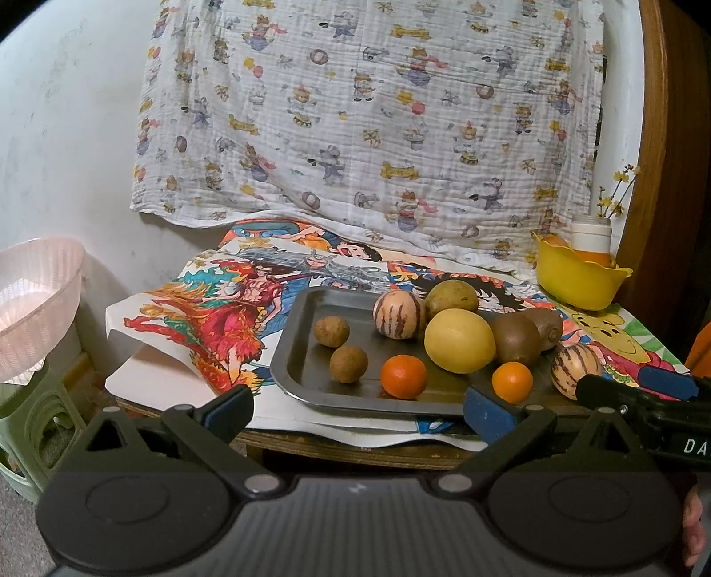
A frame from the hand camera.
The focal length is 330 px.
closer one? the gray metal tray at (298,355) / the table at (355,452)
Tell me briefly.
Should be the table.
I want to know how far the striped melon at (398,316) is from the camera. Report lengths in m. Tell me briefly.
It's roughly 0.305 m from the lens.
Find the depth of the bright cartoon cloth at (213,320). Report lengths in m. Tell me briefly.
About 0.291 m.
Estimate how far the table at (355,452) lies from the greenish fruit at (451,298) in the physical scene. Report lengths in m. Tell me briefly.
Approximately 0.196 m.
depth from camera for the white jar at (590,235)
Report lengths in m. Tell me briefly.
About 0.460 m.
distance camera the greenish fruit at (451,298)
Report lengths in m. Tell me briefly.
About 0.332 m from the camera.
